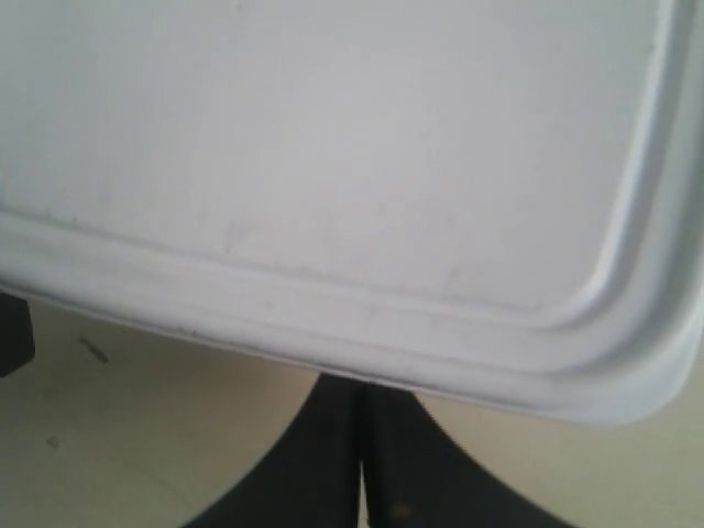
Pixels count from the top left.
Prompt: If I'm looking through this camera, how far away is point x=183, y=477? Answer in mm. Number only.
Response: 168

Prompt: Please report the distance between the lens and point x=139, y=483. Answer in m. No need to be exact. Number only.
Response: 0.17

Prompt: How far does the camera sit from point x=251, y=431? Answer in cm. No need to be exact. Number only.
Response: 16

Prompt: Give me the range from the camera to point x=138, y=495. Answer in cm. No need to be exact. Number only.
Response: 17

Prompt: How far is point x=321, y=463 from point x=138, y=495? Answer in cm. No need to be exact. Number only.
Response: 12

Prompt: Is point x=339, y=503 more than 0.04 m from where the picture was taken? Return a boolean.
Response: True

